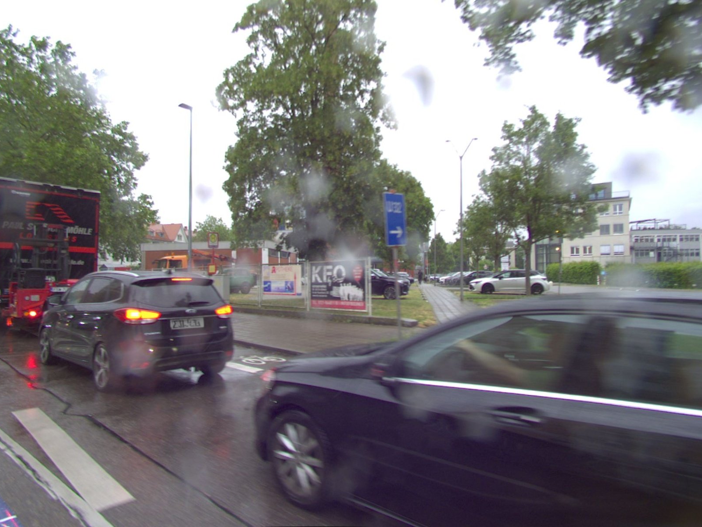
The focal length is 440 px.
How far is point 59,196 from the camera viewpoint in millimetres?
11807

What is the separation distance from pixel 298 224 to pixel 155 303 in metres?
13.2

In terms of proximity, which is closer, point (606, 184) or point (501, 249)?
point (606, 184)

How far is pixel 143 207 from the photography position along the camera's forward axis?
27.7 meters

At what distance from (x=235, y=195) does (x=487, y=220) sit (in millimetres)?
12959

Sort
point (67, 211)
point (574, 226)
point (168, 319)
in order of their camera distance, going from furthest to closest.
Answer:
point (574, 226), point (67, 211), point (168, 319)

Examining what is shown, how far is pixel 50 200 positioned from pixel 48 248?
1.70 meters

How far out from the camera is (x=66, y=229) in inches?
469

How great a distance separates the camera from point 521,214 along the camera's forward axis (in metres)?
20.4

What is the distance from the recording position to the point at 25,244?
36.0 ft

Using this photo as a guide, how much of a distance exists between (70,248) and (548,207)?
18.6 metres

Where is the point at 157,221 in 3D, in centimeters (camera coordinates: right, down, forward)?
(-1314, -279, 2886)

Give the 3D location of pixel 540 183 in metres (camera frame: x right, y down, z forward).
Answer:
(8.26, -3.40, 19.83)

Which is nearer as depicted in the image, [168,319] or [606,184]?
[168,319]

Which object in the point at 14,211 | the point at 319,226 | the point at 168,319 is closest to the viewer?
the point at 168,319

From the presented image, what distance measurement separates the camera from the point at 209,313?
602cm

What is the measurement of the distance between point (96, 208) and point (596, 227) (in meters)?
20.9

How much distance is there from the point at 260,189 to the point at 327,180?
2.57 meters

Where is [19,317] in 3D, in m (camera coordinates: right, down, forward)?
(-8.10, 1.29, 10.12)

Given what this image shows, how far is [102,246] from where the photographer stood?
1252 centimetres

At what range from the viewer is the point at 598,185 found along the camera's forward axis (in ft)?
69.1

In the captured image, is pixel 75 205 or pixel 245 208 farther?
pixel 245 208

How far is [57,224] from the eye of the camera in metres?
11.7
